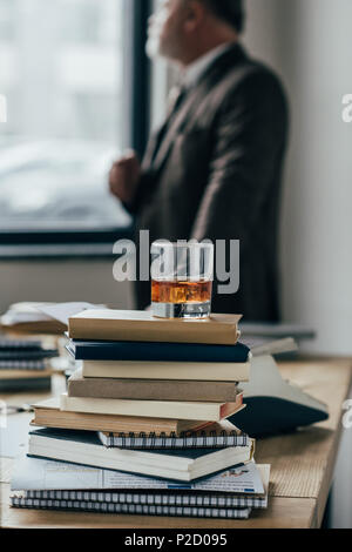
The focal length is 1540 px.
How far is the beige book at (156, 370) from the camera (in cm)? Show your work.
Opposite edges: (82, 370), (249, 372)
Physical size ≈ 19.9 cm
Size in the image = √((249 − 82)² + (372 − 370)²) = 167 px
Distance from the camera = focal length × physical size / size in the image = 1540 × 19.9 / 167 = 183.5 cm
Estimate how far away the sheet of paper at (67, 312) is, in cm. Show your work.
Opposite edges: (40, 310), (106, 307)
Physical size ≈ 8.5 cm
Size in the image = √((106 − 40)² + (310 − 307)²) = 66 px
Distance from the camera = focal length × physical size / size in the image = 1540 × 8.5 / 66 = 198.3 cm
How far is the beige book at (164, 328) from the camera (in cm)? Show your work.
Opposite edges: (67, 323), (238, 328)
Physical size ≈ 20.2 cm
Size in the image = √((238 − 67)² + (328 − 323)²) = 171 px
Distance from the camera = focal length × physical size / size in the image = 1540 × 20.2 / 171 = 181.9 cm
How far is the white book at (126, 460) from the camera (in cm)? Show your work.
Opposite edges: (27, 451), (248, 461)
Physical size ≈ 26.4 cm
Size in the image = √((248 − 27)² + (461 − 451)²) = 221 px
Distance from the camera = focal length × physical size / size in the image = 1540 × 26.4 / 221 = 184.0 cm
